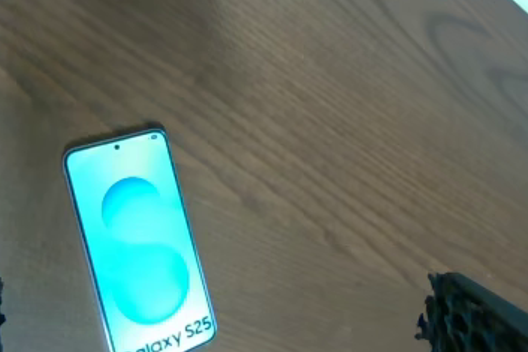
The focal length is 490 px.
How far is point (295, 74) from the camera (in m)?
0.395
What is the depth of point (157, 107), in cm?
33.6
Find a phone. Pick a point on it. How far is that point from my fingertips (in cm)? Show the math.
Where the fingertips would meet: pixel (207, 300), depth ~ 9.5 cm
Phone: pixel (120, 170), depth ~ 31.0 cm
Ahead = object depth - fingertip depth = 31.0 - 9.5 = 21.5 cm
Right of the fingertips ~ -5.8 cm
Down from the fingertips ~ -0.7 cm
Straight-line distance = sqrt(ahead**2 + right**2 + down**2) = sqrt(21.5**2 + (-5.8)**2 + (-0.7)**2) = 22.3 cm
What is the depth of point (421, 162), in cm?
44.7
